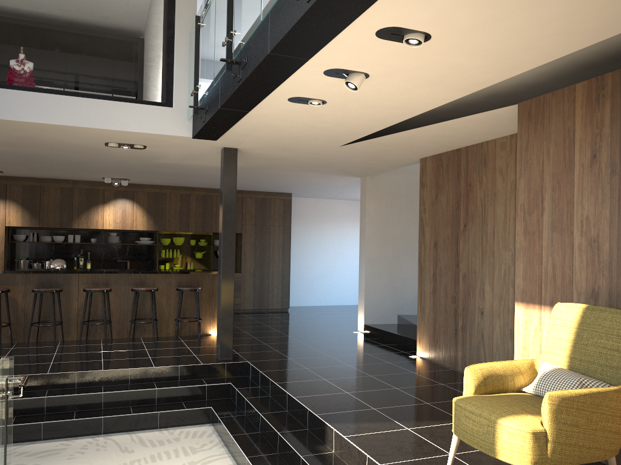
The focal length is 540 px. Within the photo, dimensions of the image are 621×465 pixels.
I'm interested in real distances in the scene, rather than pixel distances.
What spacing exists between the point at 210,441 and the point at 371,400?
5.64 ft

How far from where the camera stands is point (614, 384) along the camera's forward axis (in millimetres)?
3265

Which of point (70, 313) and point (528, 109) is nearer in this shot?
point (528, 109)

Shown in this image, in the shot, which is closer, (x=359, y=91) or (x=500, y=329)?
(x=359, y=91)

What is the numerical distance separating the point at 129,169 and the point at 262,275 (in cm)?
411

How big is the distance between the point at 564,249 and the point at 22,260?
1008cm

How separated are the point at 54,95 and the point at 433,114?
13.7 ft

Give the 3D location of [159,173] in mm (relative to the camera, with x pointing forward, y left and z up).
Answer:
(9405, 2636, 1163)

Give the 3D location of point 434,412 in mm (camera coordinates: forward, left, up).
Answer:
(4785, -1104, -1534)

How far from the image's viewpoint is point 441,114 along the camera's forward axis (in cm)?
618

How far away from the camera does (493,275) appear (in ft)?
19.4

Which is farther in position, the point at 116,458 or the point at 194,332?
the point at 194,332

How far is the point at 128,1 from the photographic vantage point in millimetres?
24487

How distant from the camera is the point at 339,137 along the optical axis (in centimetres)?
604

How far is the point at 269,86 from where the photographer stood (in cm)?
415

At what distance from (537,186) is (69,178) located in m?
8.89

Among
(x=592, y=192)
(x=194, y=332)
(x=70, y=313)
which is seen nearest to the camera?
(x=592, y=192)

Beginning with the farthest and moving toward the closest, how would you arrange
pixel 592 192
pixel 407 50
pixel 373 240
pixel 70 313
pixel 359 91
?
1. pixel 373 240
2. pixel 70 313
3. pixel 359 91
4. pixel 592 192
5. pixel 407 50

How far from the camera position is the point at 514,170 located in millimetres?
5667

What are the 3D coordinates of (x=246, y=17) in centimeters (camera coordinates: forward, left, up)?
(376, 45, 156)

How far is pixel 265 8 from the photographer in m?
3.33

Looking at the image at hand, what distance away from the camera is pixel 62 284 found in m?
7.91

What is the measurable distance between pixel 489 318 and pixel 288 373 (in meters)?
2.34
